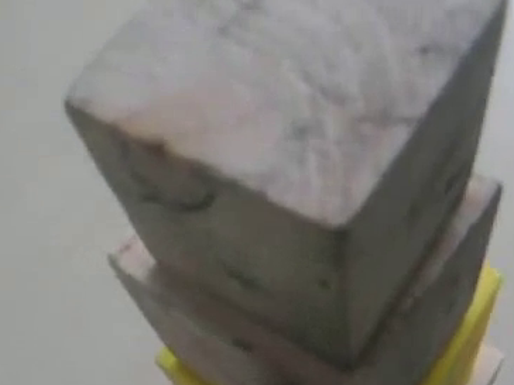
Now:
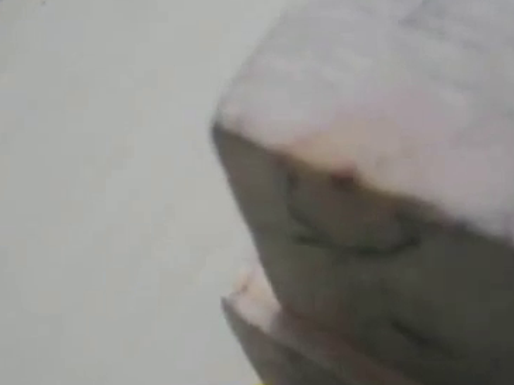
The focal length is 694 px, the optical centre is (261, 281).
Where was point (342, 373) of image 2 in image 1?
[203, 313]
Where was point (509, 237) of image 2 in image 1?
[263, 192]
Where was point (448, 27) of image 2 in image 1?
[246, 35]
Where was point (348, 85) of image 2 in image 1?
[167, 76]
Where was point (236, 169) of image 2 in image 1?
[90, 139]
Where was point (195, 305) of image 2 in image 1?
hidden
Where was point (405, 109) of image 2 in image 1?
[206, 97]
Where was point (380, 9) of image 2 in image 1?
[200, 18]
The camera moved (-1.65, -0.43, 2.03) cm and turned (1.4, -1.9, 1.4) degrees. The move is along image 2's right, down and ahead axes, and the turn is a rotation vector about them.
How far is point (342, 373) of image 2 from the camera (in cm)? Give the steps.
Match in image 1: (203, 313)
Lens distortion: small
With the camera's turn undone = (203, 313) rotated by (-1.4, 1.9, -1.4) degrees = (227, 331)
Shift in x = 227 − 342 = -115 px
Pixels from centre = 227 − 261 = -34 px
Depth = (focal length × move right − pixels from centre × move ahead) ÷ shift = (694 × (-1.65) − (-34) × 2.03) ÷ (-115) = (-1145.1 − (-69.02)) ÷ (-115) = -1076.08 ÷ (-115) = 9.4 cm
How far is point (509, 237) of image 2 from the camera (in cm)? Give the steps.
Match in image 1: (263, 192)
Lens distortion: small
With the camera's turn undone = (263, 192) rotated by (-1.4, 1.9, -1.4) degrees = (284, 209)
Shift in x = 284 − 509 = -225 px
Pixels from centre = 284 − 261 = 23 px
Depth = (focal length × move right − pixels from centre × move ahead) ÷ shift = (694 × (-1.65) − 23 × 2.03) ÷ (-225) = (-1145.1 − 46.69) ÷ (-225) = -1191.79 ÷ (-225) = 5.3 cm
